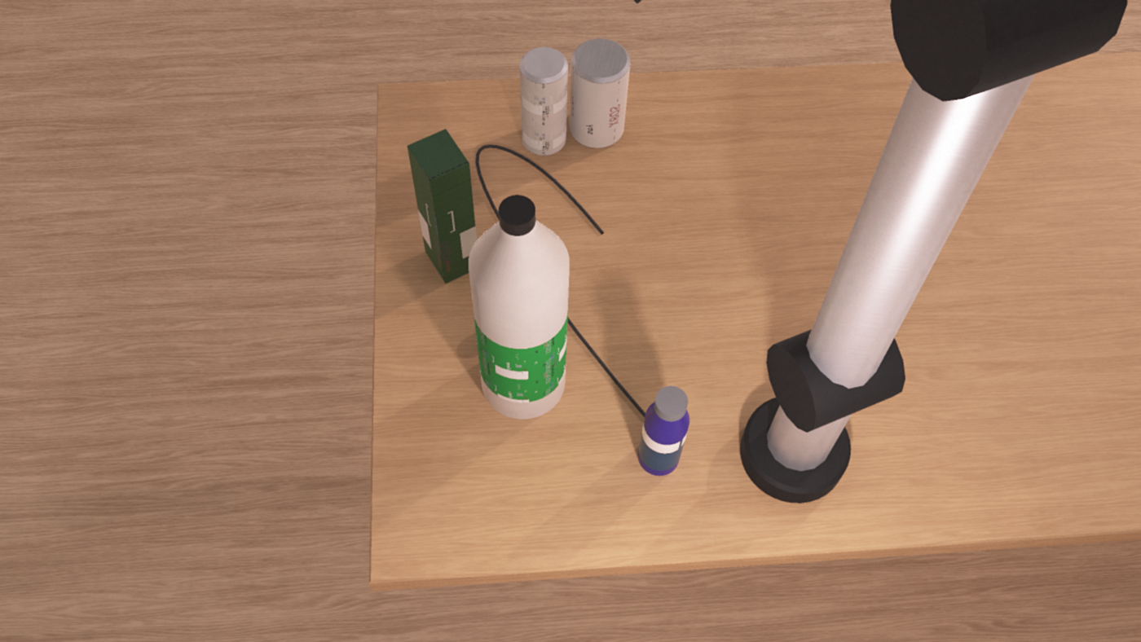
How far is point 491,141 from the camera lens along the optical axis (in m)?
1.314

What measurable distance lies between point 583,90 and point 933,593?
0.966 meters

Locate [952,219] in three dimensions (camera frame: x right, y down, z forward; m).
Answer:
(0.251, -0.067, 0.722)

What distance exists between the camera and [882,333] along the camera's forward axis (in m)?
0.842

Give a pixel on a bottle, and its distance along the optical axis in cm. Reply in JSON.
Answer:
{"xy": [520, 311], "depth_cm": 94.2}

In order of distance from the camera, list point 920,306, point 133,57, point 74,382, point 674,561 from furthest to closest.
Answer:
point 133,57
point 74,382
point 920,306
point 674,561

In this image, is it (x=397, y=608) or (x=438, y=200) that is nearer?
(x=438, y=200)

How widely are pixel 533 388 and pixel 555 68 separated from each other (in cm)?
36.2

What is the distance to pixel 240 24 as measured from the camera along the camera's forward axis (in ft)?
7.255

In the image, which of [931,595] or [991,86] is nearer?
[991,86]

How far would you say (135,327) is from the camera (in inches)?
73.39

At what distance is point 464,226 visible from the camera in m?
1.142

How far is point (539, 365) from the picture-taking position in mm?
1038

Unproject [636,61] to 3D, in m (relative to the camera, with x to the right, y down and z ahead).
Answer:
(0.131, -0.516, 2.184)

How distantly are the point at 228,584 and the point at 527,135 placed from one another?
85.4 cm

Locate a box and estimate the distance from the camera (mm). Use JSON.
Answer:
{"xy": [444, 203], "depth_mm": 1091}

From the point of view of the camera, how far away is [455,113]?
1.334 metres

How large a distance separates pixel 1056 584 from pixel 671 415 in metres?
0.995

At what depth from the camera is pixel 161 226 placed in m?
1.966
